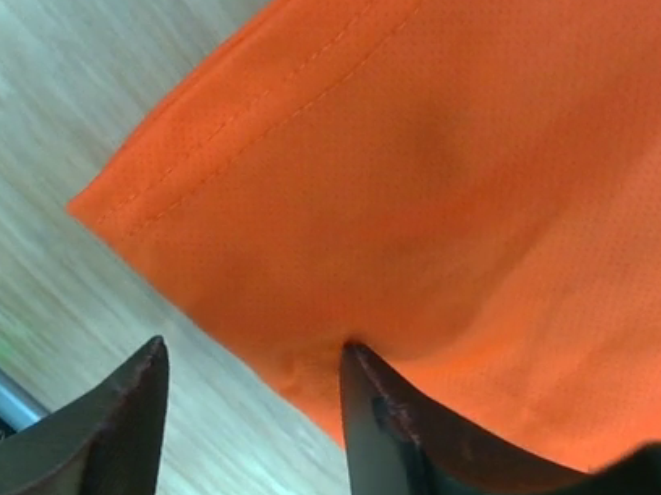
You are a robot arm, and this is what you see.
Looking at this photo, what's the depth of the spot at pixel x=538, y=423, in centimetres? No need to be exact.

Approx. 16cm

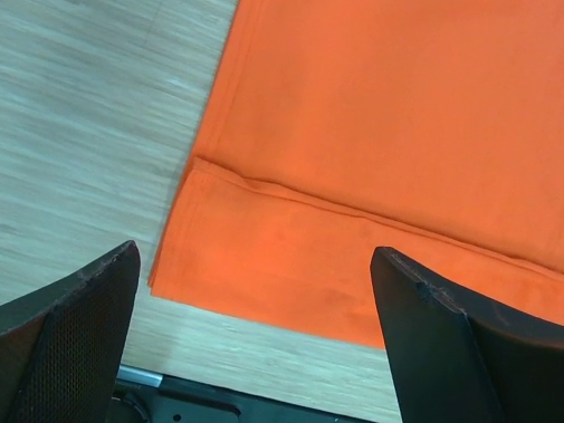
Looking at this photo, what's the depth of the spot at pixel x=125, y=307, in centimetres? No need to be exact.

Approx. 13cm

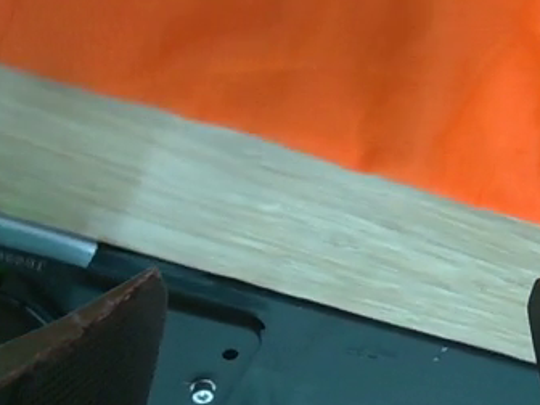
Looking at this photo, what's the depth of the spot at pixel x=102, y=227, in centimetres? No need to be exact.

Approx. 23cm

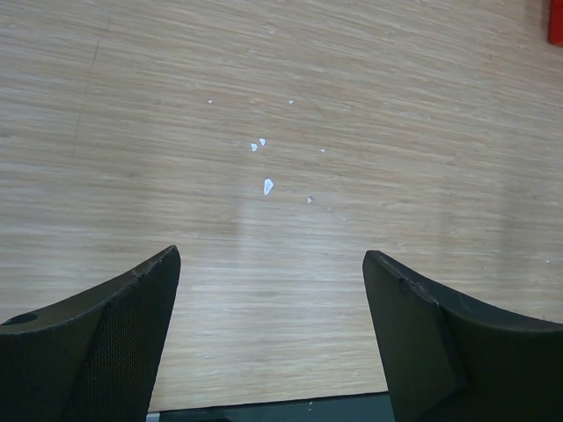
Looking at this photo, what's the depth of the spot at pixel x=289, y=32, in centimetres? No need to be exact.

Approx. 35cm

